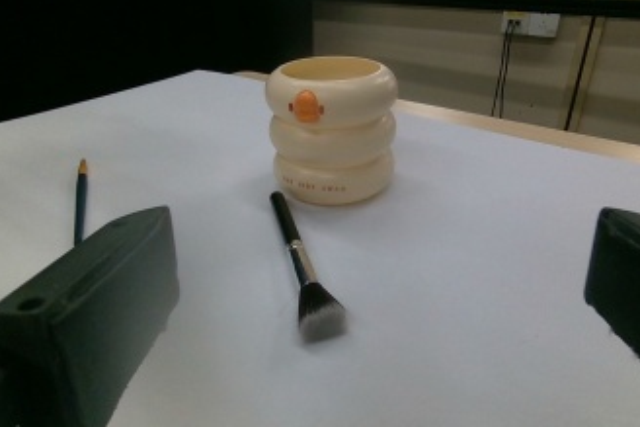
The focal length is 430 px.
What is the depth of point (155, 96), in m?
0.615
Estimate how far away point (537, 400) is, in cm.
18.9
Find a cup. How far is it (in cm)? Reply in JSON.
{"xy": [332, 139], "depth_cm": 30.4}
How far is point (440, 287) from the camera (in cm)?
25.6
